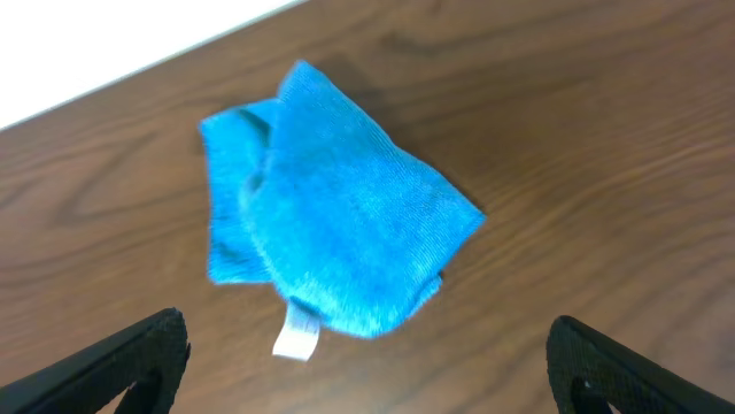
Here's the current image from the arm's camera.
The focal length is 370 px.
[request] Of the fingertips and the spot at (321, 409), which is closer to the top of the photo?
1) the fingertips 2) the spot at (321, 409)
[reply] 1)
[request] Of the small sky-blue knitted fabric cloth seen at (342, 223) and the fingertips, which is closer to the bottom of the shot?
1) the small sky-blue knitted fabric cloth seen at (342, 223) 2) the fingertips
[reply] 2)
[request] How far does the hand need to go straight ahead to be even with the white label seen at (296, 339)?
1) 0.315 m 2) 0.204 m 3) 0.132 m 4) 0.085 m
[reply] 4)
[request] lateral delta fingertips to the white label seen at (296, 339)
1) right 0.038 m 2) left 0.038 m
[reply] 2)
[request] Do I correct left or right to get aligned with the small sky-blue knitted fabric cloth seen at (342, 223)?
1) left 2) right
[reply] 1)
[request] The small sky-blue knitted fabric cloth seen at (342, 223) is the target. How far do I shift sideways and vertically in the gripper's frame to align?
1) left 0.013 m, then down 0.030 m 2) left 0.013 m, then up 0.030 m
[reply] 1)
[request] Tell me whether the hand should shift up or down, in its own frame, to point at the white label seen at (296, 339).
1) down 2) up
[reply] 1)
